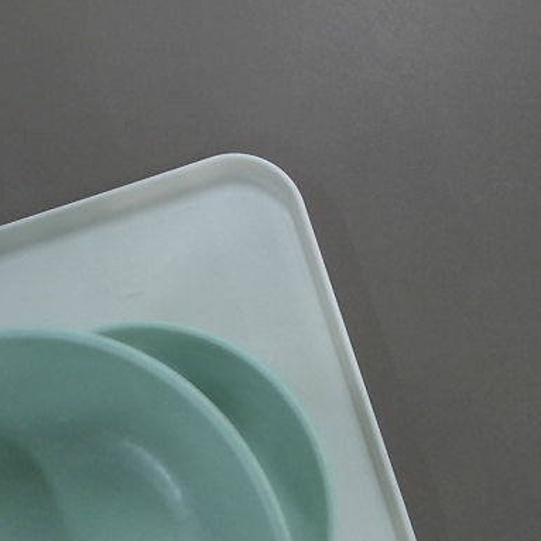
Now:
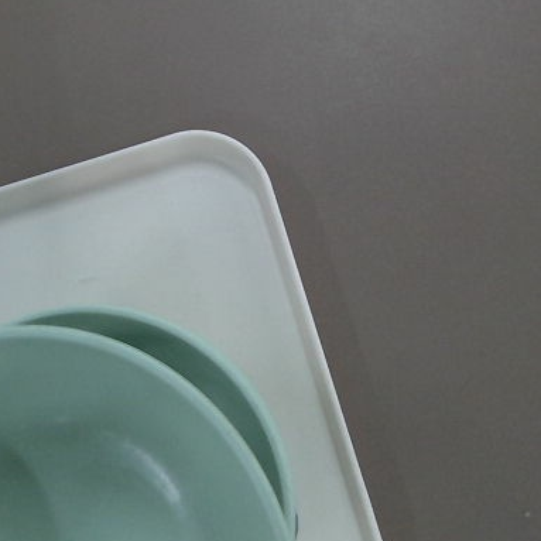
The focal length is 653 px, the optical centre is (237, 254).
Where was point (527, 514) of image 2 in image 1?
out of view
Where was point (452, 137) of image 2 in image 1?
[475, 155]
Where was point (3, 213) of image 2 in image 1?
[54, 234]
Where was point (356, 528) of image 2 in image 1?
[390, 525]
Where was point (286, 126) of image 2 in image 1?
[316, 147]
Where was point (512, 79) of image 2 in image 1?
[531, 99]
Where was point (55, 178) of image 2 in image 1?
[102, 200]
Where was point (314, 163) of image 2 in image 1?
[344, 181]
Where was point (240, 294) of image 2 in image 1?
[277, 306]
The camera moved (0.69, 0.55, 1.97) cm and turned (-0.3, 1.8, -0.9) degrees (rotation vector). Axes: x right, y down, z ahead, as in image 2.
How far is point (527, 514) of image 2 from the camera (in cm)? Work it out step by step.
In image 1: out of view, so can't triangulate
Depth: about 25.6 cm
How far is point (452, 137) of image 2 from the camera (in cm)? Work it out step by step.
In image 1: (475, 155)
Lens distortion: small
With the camera's turn undone = (475, 155) rotated by (0.3, -1.8, 0.9) degrees = (454, 156)
Parallax in y = 156 - 137 = 19 px
Pixels from centre = 156 - 254 = -98 px
Depth = (focal length * move down - pixels from centre * move ahead) / parallax = (653 * 0.55 - (-98) * 1.97) / 19 = (359.15 - (-193.06)) / 19 = 552.21 / 19 = 29.1 cm
